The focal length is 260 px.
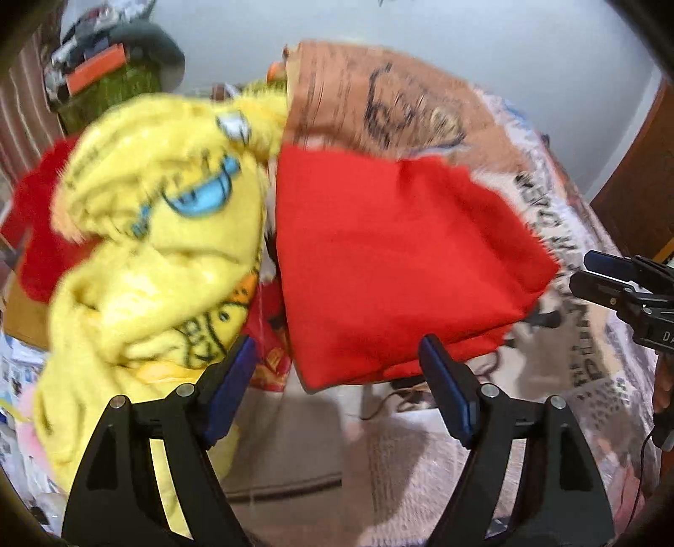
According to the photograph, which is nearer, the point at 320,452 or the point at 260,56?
the point at 320,452

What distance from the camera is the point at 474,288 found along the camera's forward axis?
0.179m

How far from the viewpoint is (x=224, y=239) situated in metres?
0.168

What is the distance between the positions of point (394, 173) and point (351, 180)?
6.1 cm

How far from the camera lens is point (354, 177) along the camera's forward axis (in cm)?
24.1

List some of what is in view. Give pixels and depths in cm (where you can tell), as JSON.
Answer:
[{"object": "fluffy yellow blanket", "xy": [160, 253], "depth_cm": 15.3}, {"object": "red garment", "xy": [392, 261], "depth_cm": 18.5}, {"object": "plain pale wall", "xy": [464, 42]}]

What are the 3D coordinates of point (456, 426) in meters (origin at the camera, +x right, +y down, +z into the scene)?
(0.038, 0.050, 0.066)

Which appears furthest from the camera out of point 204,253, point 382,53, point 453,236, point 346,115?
point 382,53

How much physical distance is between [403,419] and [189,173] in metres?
0.238

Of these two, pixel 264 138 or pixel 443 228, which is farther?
pixel 264 138

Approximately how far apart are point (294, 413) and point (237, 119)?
0.268 meters

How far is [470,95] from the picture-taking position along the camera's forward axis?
1.392ft

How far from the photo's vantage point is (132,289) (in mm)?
133

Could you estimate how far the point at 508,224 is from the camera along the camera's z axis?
0.622 ft

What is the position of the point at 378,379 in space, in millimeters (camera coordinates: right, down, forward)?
(31, 80, 178)

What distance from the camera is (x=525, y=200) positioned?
285 millimetres

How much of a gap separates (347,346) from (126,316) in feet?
0.472

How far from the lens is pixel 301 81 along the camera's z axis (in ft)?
0.854
